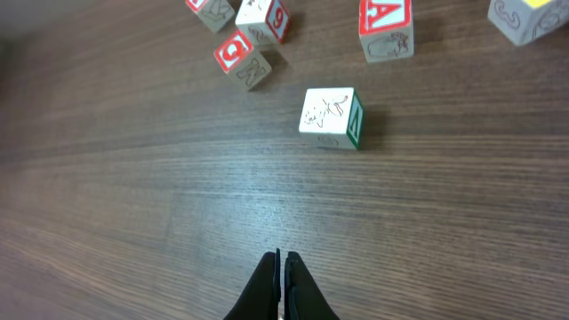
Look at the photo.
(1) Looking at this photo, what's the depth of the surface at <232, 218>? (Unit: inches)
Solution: 8.6 inches
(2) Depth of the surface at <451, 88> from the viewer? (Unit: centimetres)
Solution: 17.4 centimetres
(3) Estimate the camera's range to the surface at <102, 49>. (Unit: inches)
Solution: 15.9 inches
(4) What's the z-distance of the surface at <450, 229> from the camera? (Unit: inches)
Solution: 6.0 inches
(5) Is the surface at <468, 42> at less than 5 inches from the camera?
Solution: nope
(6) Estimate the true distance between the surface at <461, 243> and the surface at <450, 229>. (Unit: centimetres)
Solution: 0.8 centimetres
